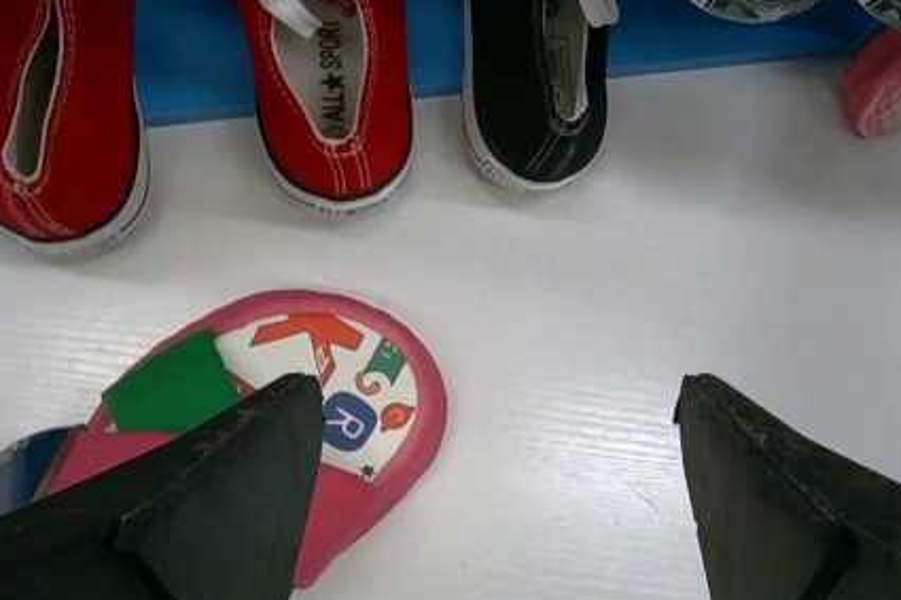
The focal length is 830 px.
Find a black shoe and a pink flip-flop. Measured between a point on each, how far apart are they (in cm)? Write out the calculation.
Black shoe: at (541, 11), depth ≈ 33.8 cm
Pink flip-flop: at (382, 382), depth ≈ 33.2 cm
Gap across the image ≈ 16.3 cm
Depth gap = 33.8 − 33.2 = 0.6 cm
Distance = √(gap across the image² + depth gap²) = √(16.3² + 0.6²) = 16.3 cm
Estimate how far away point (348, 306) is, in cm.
34.0
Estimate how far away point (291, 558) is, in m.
0.13
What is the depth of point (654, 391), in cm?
38.9
